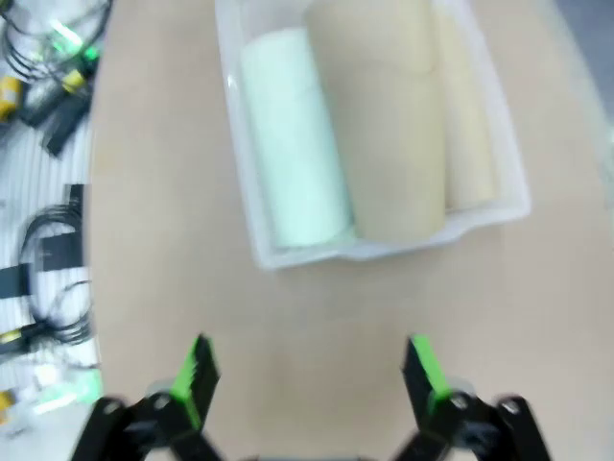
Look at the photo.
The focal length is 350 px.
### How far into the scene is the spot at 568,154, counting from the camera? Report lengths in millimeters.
roughly 297 mm

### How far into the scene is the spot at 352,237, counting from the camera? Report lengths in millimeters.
roughly 240 mm

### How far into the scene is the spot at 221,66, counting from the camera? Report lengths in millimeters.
roughly 338 mm

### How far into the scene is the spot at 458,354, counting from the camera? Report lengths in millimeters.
roughly 292 mm

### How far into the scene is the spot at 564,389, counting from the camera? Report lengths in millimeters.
roughly 276 mm

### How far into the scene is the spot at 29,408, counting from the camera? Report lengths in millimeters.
roughly 366 mm

